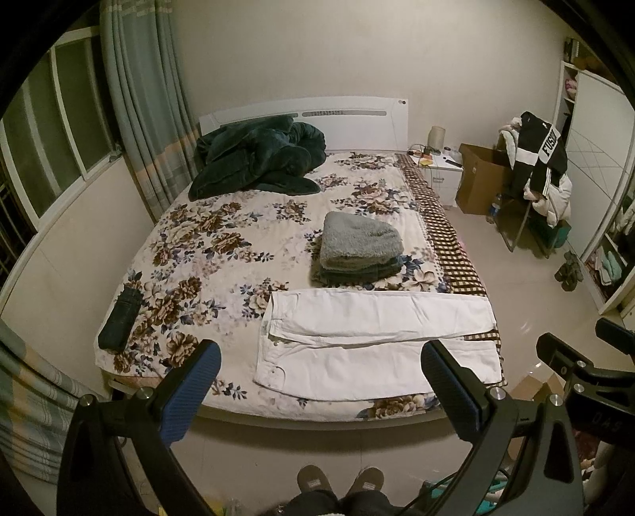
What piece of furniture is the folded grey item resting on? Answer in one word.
Bed
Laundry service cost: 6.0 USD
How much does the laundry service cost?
The laundry service costs 6.0 USD.
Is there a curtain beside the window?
Yes, a curtain hangs beside the window.
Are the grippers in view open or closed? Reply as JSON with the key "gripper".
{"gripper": "open"}
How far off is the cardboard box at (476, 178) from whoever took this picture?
Approx. 175.4 cm
